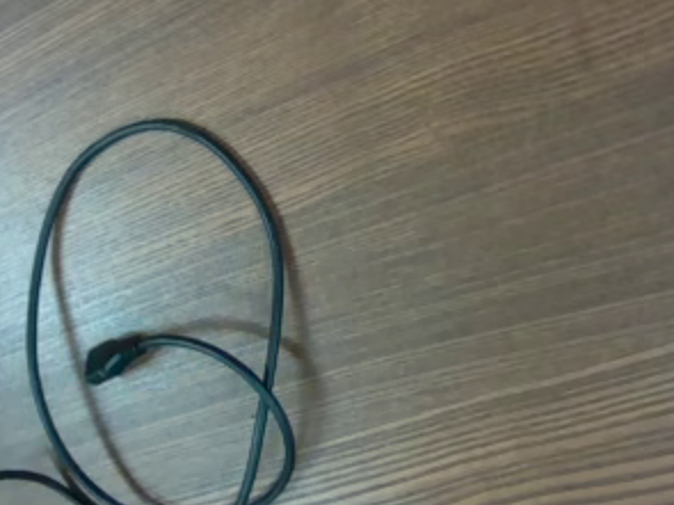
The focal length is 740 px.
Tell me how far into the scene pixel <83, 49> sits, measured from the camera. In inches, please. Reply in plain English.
Around 15.4 inches.
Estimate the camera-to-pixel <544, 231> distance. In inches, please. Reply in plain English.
Roughly 13.9 inches.
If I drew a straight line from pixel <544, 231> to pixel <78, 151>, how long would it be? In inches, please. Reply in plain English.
9.7 inches
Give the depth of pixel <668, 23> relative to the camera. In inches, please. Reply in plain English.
That's 13.2 inches.
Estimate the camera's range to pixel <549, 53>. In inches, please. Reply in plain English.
Depth: 13.6 inches.
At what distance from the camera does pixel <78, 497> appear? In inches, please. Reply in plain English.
Somewhere near 16.4 inches.
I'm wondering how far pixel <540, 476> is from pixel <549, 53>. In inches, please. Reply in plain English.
Roughly 7.8 inches.
